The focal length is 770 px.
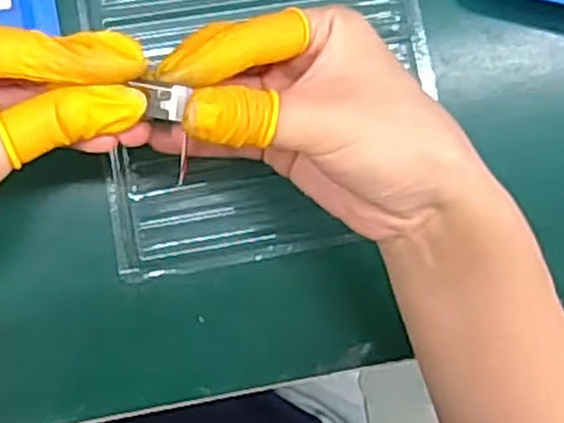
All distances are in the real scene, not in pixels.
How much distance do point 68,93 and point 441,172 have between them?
130mm

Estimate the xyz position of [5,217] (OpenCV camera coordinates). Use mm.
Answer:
(-128, 3, 347)

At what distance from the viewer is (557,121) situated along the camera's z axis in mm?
411

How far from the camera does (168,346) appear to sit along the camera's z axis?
0.363 m

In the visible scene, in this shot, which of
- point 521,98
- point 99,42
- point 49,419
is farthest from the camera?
point 521,98

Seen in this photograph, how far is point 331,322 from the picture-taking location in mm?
382

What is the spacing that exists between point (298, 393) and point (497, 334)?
0.866ft

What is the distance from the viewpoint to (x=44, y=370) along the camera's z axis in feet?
1.156

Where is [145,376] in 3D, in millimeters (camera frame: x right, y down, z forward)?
(-63, 75, 361)

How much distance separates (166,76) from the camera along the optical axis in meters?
0.246

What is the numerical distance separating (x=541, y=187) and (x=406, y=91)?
15.5 centimetres

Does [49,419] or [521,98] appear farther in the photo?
[521,98]

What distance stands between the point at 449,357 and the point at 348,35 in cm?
13.4

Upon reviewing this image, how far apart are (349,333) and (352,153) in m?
0.137

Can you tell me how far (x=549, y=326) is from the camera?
1.035 feet

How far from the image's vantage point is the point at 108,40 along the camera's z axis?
23.7 centimetres

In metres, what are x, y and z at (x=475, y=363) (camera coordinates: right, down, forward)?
(0.073, 0.057, 0.320)

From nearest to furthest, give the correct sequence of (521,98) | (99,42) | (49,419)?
(99,42)
(49,419)
(521,98)

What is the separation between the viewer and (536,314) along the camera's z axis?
30.9 centimetres

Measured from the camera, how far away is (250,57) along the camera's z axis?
267 mm
